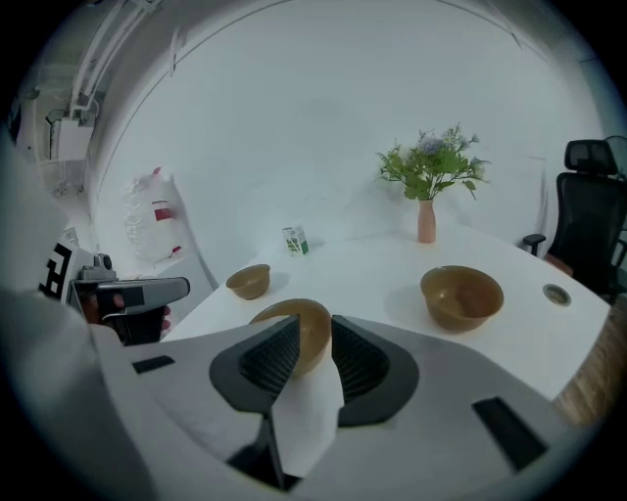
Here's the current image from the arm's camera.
1. How far does pixel column 315, row 146 lie from the point of view of this shot? Reply in plain English.
Roughly 48.5 cm.
2. Given pixel column 414, row 142 and pixel column 189, row 264, return the one closer to the camera. Reply in plain English.
Going with pixel column 414, row 142.
3. Please give distance of pixel column 189, row 264 from pixel column 315, row 146. Reply in plain English.
Approximately 86.4 cm.
4. Now determine: pixel column 293, row 244 or pixel column 219, row 255, which is farther from the camera? Reply in plain English.
Pixel column 219, row 255 is the more distant one.
